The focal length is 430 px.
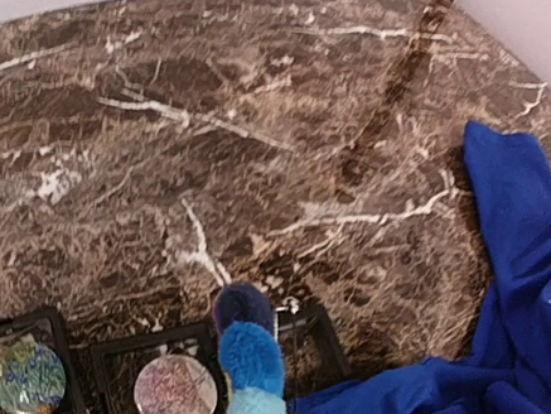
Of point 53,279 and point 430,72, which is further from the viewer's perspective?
point 430,72

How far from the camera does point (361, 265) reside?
11.97 inches

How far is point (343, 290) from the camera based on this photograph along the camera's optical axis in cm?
28.9

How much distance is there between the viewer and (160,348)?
8.90 inches

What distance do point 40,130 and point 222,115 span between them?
150 mm

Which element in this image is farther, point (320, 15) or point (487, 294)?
point (320, 15)

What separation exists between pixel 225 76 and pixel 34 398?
309mm

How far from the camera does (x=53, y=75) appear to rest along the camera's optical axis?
0.34 meters

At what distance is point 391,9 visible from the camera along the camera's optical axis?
57.5 centimetres

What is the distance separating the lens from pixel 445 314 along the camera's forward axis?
297 millimetres

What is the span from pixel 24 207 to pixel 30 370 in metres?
0.12

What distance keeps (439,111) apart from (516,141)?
0.306 feet

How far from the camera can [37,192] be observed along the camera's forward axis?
270 millimetres

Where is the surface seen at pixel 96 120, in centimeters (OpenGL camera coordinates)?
(-14.2, 6.9, -32.1)

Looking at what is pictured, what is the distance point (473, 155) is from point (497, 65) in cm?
29.1

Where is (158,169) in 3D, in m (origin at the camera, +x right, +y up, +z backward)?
(-0.086, 0.027, -0.308)

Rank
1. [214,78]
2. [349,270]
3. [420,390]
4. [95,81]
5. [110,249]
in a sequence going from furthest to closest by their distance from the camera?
1. [214,78]
2. [95,81]
3. [349,270]
4. [110,249]
5. [420,390]

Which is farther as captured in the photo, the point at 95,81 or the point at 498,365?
the point at 95,81

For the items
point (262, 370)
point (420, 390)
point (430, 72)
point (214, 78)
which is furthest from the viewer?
point (430, 72)

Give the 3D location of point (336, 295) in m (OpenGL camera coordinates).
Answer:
(0.041, -0.059, -0.285)

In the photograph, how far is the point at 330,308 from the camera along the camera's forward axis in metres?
0.28

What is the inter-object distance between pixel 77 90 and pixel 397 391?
13.13 inches

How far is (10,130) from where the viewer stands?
0.29 metres
